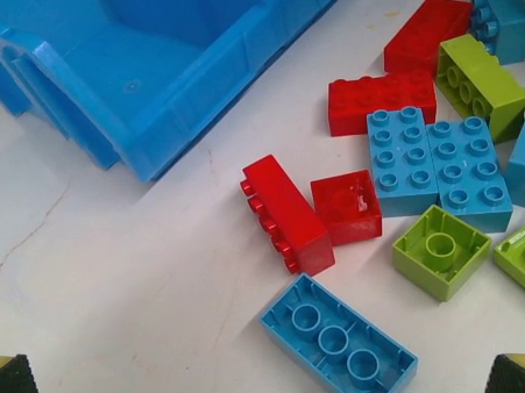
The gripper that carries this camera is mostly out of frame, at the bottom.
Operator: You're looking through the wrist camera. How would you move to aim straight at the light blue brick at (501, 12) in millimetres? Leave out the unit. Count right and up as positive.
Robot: 153, 60
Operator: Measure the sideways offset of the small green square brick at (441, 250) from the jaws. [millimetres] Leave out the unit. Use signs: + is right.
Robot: 90
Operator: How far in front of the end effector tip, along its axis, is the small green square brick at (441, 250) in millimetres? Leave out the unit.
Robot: 121
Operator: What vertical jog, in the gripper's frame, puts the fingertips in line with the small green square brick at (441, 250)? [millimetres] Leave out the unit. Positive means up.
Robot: -42
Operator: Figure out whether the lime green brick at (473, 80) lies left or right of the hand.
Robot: right
